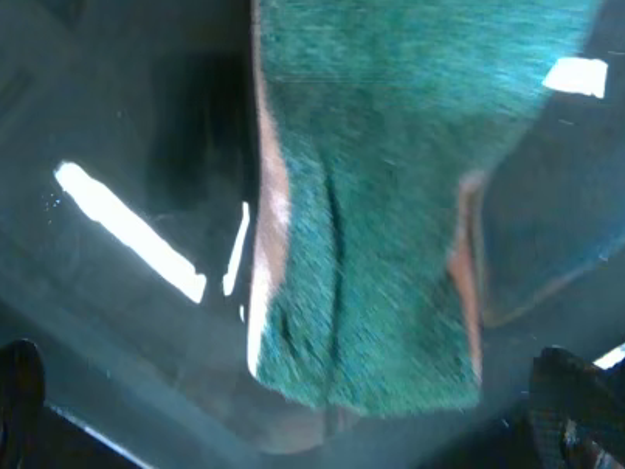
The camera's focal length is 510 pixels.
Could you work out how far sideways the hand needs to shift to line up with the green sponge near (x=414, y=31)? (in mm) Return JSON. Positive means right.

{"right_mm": 26}

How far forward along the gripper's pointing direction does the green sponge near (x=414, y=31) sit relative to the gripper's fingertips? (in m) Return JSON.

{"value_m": 0.034}

